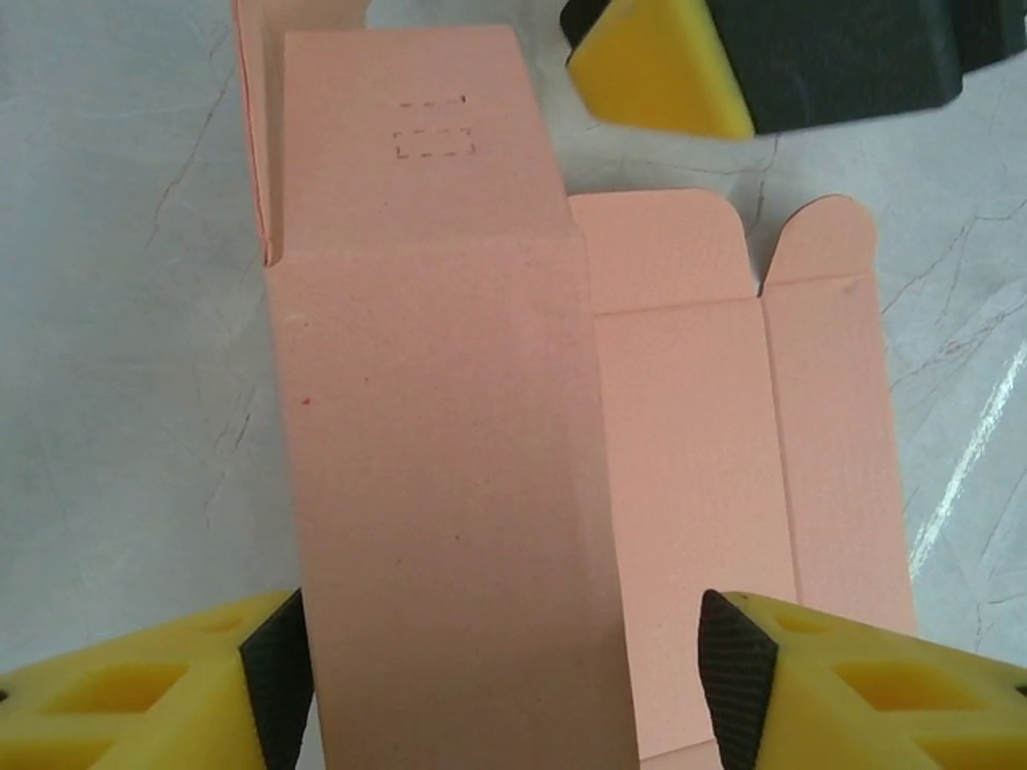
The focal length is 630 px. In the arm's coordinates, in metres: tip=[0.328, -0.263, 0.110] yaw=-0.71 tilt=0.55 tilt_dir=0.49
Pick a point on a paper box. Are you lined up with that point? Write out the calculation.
Paper box: at (507, 356)
Spot straight below the gripper: (509, 625)
Error right in the picture ≈ -0.004 m
Error up in the picture ≈ 0.037 m
Picture right, in the arm's axes = (cos(yaw), sin(yaw)) = (cos(-0.71), sin(-0.71)) = (0.758, -0.652)
Picture up, in the arm's axes = (-sin(yaw), cos(yaw)) = (0.652, 0.758)
Move = error right · picture right + error up · picture up = -0.004 · (0.758, -0.652) + 0.037 · (0.652, 0.758) = (0.021, 0.031) m
New position = tip + move = (0.328, -0.263) + (0.021, 0.031) = (0.349, -0.232) m
Length of the move = √(0.021² + 0.031²) = 0.037 m
Lined up (within 0.02 m)? 0.037 ≥ 0.02, so no
